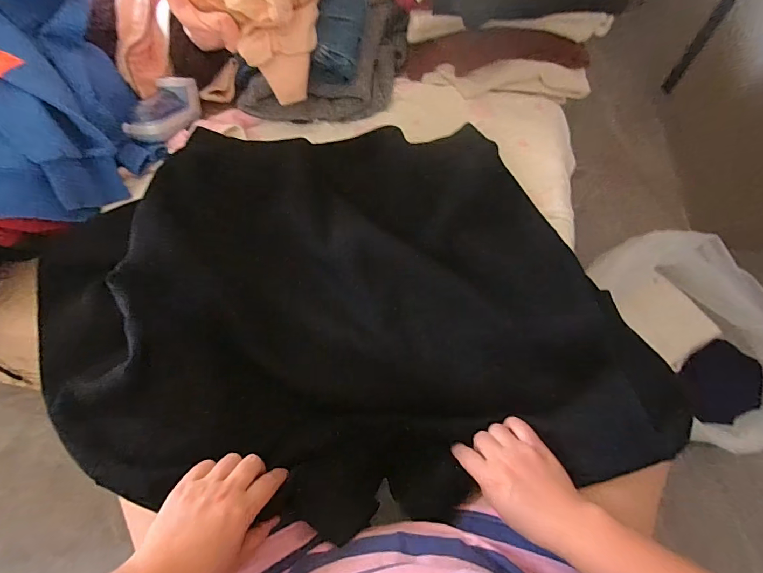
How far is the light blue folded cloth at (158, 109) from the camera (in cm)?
58.1
